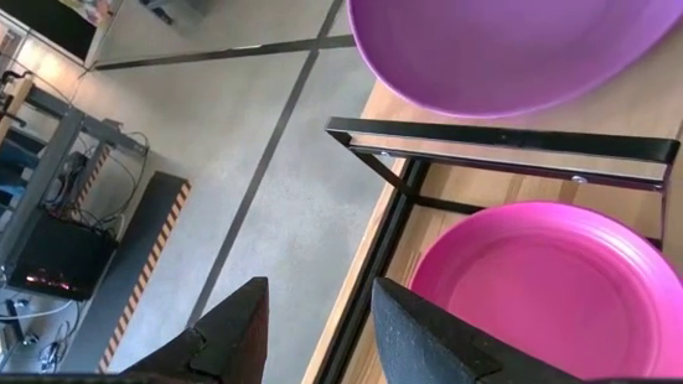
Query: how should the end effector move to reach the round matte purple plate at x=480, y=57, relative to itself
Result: Right by 126mm, up by 72mm and forward by 213mm
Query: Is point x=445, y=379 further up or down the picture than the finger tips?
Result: Down
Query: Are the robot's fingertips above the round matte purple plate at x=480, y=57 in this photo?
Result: No
